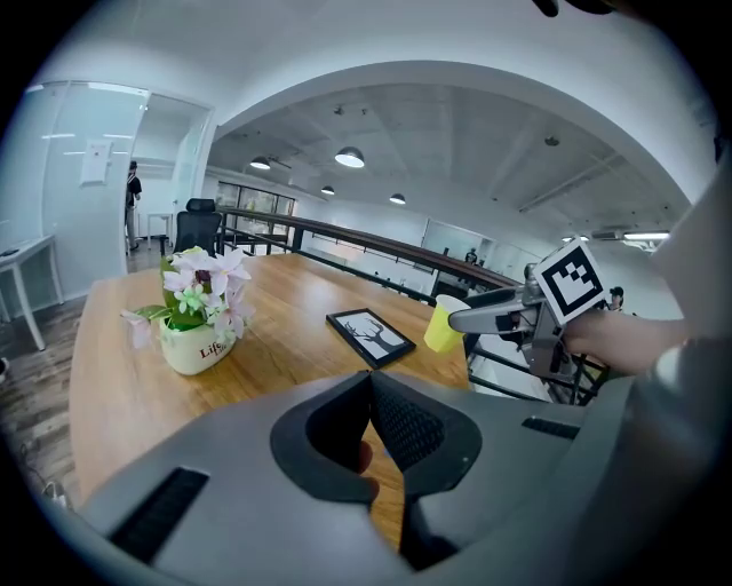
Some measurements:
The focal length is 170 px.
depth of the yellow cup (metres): 0.236
